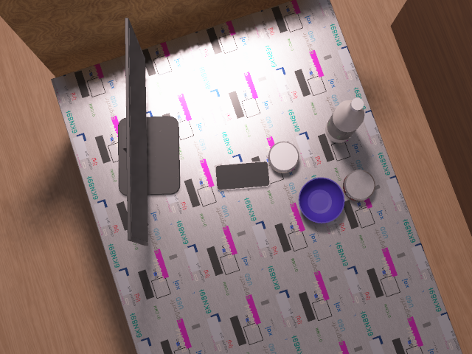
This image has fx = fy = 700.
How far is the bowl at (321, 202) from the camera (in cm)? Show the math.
Actual span ≈ 12.5 cm
Endpoints: (321, 177), (321, 223)
Span in pixels = 223 − 177 = 46 px
Depth = focal length × actual span ÷ span in pixels = 700 × 12.5 ÷ 46 = 190.2 cm
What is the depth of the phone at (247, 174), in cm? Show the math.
Actual span ≈ 14.7 cm
Endpoints: (215, 178), (268, 173)
Span in pixels = √((268 − 215)² + (178 − 173)²) = 53 px
Depth = focal length × actual span ÷ span in pixels = 700 × 14.7 ÷ 53 = 194.2 cm
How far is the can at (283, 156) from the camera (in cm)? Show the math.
Actual span ≈ 8.6 cm
Endpoints: (283, 141), (283, 172)
Span in pixels = 172 − 141 = 31 px
Depth = focal length × actual span ÷ span in pixels = 700 × 8.6 ÷ 31 = 194.2 cm
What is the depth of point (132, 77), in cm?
163.3
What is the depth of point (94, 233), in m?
2.578
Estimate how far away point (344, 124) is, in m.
1.771
